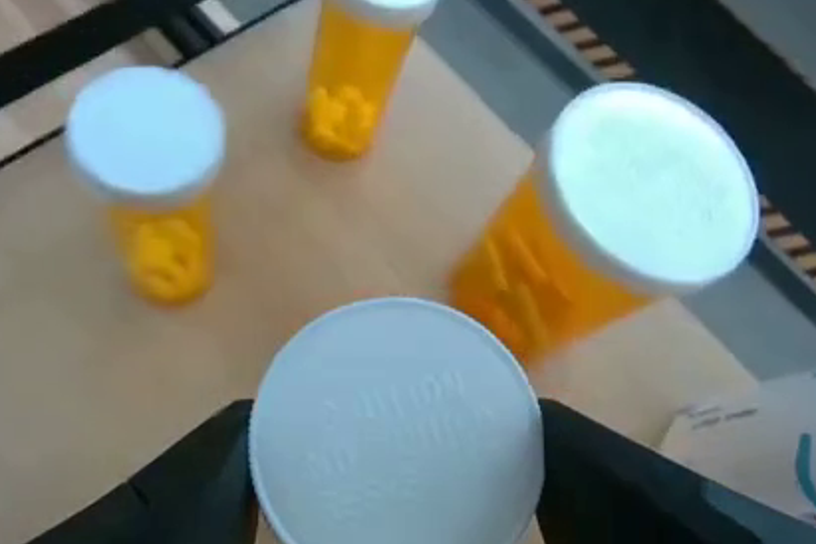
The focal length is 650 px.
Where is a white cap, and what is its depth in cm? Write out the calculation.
Pixel: (396, 429)
Edges: (251, 456), (541, 444)
Apparent span = sqrt((541 - 251)^2 + (456 - 444)^2) = 290 px
Actual span: about 4.2 cm
Distance = focal length * actual span / apparent span = 650 * 4.2 / 290 = 9.4 cm
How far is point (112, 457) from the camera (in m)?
0.150
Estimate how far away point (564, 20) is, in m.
1.585
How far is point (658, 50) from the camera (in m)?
1.616
